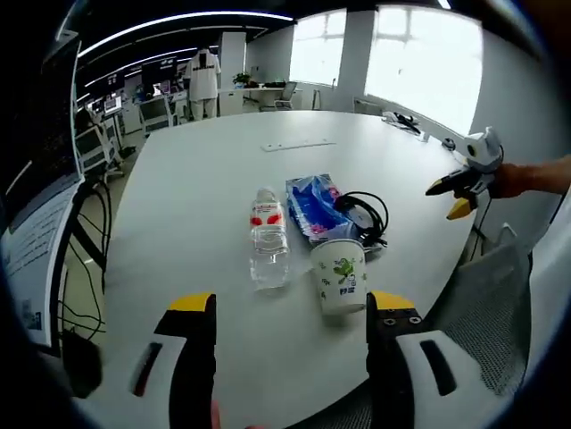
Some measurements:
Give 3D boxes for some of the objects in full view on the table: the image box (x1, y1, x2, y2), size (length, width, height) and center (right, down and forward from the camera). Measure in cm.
1. white paper cup: [310, 239, 367, 315], [8.2, 6.4, 6.4], [6.7, 8.4, 21.2] cm
2. clear plastic bottle: [250, 188, 289, 289], [14.8, 4.8, 5.6], [-2.5, 2.7, 27.3] cm

